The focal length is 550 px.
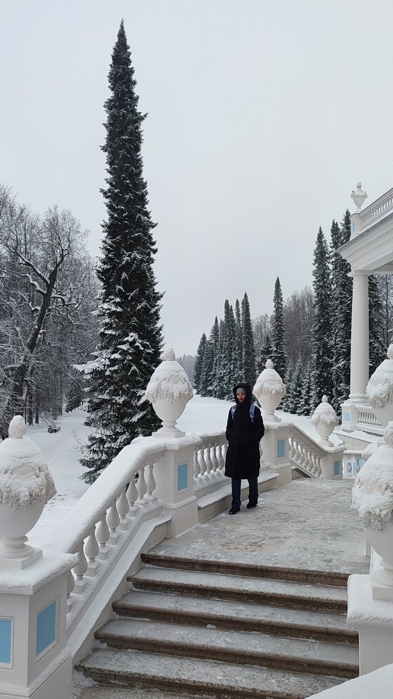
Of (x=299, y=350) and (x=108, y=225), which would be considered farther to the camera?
(x=299, y=350)

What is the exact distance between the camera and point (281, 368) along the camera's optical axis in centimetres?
4818

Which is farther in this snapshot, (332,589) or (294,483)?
(294,483)

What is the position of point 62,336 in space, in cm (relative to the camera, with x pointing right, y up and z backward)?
(-739, 70, -3050)

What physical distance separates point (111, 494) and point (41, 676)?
70.1 inches

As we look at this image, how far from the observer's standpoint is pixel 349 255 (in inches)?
922

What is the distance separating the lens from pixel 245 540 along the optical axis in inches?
245

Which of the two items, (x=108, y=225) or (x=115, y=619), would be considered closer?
(x=115, y=619)

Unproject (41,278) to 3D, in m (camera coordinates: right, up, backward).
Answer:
(-7.85, 3.56, -28.13)

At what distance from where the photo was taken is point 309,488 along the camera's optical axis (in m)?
9.58

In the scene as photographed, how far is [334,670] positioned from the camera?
398 centimetres

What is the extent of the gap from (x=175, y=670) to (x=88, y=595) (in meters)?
0.95

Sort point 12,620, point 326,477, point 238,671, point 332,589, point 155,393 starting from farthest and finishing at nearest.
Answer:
point 326,477 > point 155,393 > point 332,589 > point 238,671 > point 12,620

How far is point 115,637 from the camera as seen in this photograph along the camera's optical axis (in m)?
4.47

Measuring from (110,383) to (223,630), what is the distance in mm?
16352

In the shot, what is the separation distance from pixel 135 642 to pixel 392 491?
256cm

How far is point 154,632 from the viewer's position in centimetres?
455

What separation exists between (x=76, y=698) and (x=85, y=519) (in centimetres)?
128

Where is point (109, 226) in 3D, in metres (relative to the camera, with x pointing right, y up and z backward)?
(-3.40, 4.80, -21.78)

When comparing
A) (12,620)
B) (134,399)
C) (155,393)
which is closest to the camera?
(12,620)

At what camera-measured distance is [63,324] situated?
2964 cm

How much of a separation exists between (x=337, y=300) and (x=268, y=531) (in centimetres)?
3453

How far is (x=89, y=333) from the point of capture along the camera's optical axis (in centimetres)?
3143
